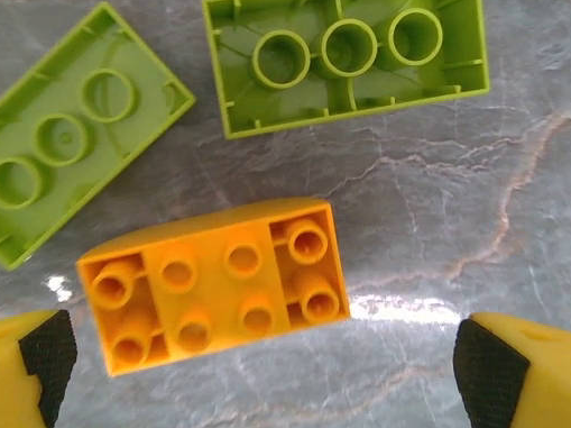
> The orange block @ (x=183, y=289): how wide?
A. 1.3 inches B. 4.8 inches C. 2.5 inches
A
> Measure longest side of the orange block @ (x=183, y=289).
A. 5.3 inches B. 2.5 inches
B
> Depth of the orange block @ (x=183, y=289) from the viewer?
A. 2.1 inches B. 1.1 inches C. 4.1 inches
C
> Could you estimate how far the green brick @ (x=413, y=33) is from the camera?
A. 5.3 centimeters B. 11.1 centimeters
B
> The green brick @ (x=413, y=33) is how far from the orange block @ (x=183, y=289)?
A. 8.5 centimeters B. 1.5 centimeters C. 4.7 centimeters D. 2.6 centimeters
A
